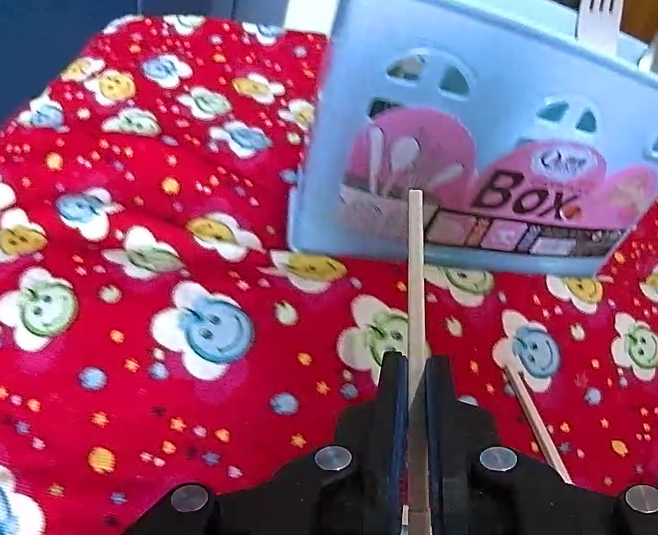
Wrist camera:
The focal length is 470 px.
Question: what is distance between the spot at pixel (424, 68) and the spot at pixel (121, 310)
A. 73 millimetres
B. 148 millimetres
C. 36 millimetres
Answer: B. 148 millimetres

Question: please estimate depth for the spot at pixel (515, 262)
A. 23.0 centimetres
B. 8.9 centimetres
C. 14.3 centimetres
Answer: A. 23.0 centimetres

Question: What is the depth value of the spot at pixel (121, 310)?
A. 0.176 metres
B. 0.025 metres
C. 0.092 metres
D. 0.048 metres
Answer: A. 0.176 metres

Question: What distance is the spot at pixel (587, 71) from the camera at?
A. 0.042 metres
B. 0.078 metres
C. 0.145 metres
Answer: C. 0.145 metres

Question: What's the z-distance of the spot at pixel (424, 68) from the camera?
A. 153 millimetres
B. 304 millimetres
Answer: A. 153 millimetres

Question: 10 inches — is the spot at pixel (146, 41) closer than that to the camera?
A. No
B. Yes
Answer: A. No

